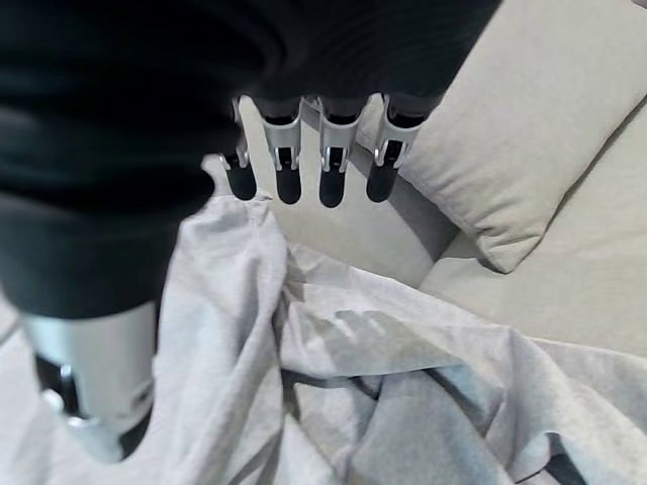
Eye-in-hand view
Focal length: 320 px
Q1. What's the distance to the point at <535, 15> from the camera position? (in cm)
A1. 30.3 cm.

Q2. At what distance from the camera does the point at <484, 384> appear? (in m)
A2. 0.178 m.

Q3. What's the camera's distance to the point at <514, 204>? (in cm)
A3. 33.6 cm.

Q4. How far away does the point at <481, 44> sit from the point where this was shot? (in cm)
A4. 31.0 cm.

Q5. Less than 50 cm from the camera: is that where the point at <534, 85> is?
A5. Yes.

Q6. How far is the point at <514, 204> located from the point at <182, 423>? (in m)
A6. 0.359 m.

